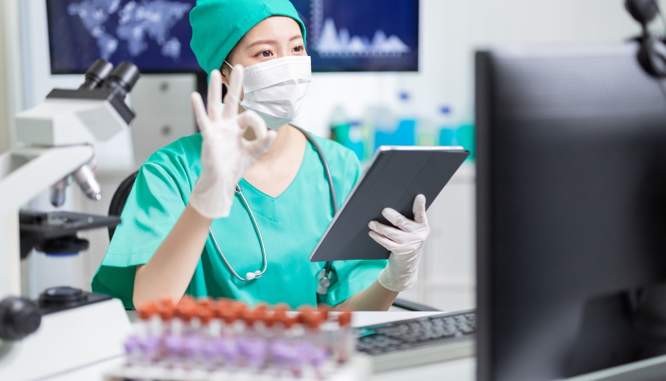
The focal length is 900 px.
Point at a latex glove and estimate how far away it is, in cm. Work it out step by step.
Position in the image: (224, 144)
Opposite edges: (215, 217), (237, 64)
Apparent size = sqrt((237 - 215)^2 + (217 - 64)^2) = 155 px
Actual size: about 21.0 cm
Distance = focal length * actual size / apparent size = 900 * 21.0 / 155 = 121.9 cm
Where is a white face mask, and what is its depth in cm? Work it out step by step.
Position in the image: (277, 88)
Opposite edges: (253, 111), (309, 57)
Apparent size = sqrt((309 - 253)^2 + (111 - 57)^2) = 78 px
Actual size: about 13.8 cm
Distance = focal length * actual size / apparent size = 900 * 13.8 / 78 = 159.2 cm
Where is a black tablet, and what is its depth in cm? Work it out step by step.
Position in the image: (387, 192)
Opposite edges: (313, 262), (462, 146)
Apparent size = sqrt((462 - 313)^2 + (262 - 146)^2) = 189 px
Actual size: about 28.8 cm
Distance = focal length * actual size / apparent size = 900 * 28.8 / 189 = 137.1 cm
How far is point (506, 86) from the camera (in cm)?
95.0
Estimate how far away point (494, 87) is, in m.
0.948
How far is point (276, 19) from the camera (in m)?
1.608
